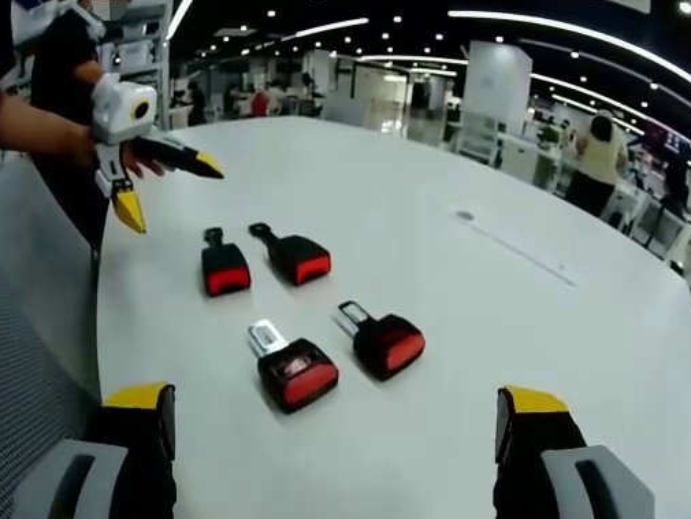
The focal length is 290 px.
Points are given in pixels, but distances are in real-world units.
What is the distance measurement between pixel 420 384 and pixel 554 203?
2.754ft

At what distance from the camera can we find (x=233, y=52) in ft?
16.143

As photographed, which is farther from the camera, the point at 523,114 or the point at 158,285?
the point at 523,114

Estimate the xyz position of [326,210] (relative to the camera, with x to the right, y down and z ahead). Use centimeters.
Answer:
(-3.3, -8.7, 50.8)

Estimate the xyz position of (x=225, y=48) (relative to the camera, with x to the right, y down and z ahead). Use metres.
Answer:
(-2.583, -4.649, 4.760)

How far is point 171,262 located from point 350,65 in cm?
635.4

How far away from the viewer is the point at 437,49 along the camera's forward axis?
4801 mm

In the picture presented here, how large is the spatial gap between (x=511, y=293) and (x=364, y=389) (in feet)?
0.810

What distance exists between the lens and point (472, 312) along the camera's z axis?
0.311 m

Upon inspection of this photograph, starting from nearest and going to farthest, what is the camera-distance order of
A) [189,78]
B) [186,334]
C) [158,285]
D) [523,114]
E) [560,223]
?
[186,334] < [158,285] < [560,223] < [523,114] < [189,78]

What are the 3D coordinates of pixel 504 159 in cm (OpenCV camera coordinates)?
(155.1, -94.5, 240.0)

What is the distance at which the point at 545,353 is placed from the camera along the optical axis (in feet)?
0.843

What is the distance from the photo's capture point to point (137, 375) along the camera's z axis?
0.195 meters

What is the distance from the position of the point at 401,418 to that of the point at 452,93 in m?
6.312

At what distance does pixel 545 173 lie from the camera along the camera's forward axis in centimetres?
211.1

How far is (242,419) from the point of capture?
0.186 meters

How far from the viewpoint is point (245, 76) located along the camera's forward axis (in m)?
5.239

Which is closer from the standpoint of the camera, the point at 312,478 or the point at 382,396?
the point at 312,478

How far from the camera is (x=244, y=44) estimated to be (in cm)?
490.4

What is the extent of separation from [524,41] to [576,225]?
514.2 cm

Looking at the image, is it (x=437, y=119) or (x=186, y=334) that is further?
(x=437, y=119)

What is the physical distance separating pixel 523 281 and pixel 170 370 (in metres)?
0.450

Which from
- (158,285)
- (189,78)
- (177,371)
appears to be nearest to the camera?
(177,371)
